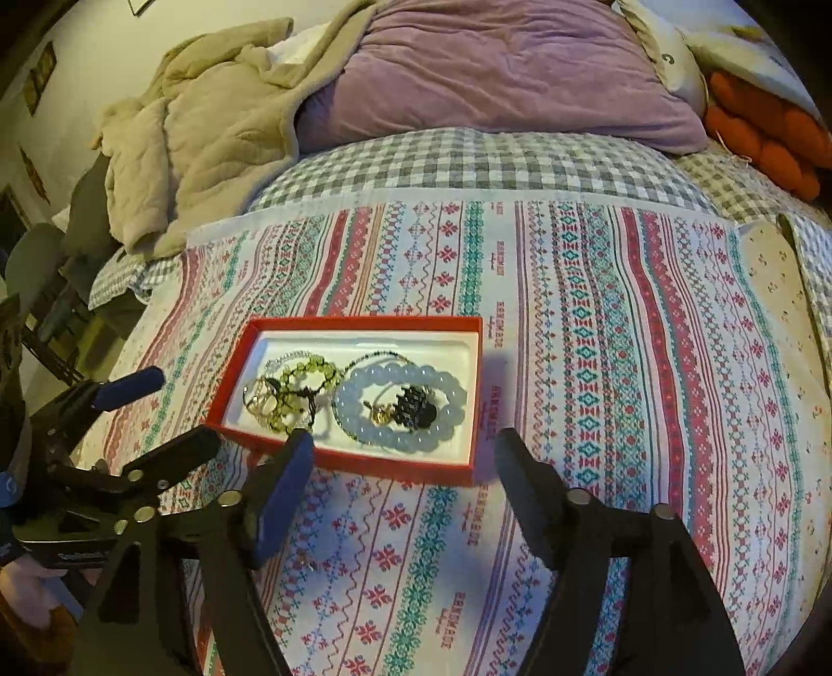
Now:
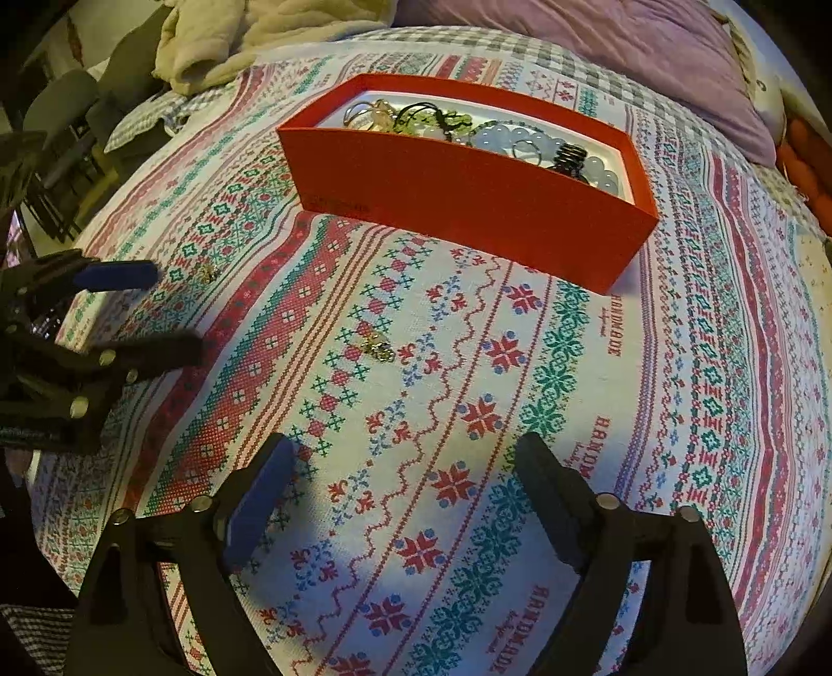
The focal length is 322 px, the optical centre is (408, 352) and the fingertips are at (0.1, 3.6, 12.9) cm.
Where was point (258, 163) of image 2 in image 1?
[209, 399]
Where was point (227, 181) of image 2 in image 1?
[193, 420]
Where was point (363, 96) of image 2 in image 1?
[260, 342]
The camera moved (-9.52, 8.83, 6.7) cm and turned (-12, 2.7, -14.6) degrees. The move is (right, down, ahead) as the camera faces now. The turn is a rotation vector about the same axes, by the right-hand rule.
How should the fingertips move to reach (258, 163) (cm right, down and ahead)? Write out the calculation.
Same point in image 1: (209, 399)
Lens distortion: too large to triangulate
Depth by eye ≈ 20.4 cm
Right of the camera ≈ -12.1 cm
Down from the camera ≈ -15.1 cm
From the fingertips = (right, down, depth) - fingertips = (-12.1, -15.1, 20.4) - (0.1, 3.6, 12.9) = (-12.2, -18.7, 7.5) cm
Between the fingers? no
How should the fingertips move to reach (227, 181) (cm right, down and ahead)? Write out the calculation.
Same point in image 1: (193, 420)
Lens distortion: too large to triangulate
Depth by eye ≈ 20.0 cm
Right of the camera ≈ -14.5 cm
Down from the camera ≈ -13.7 cm
From the fingertips = (right, down, depth) - fingertips = (-14.5, -13.7, 20.0) - (0.1, 3.6, 12.9) = (-14.6, -17.3, 7.1) cm
Between the fingers? no
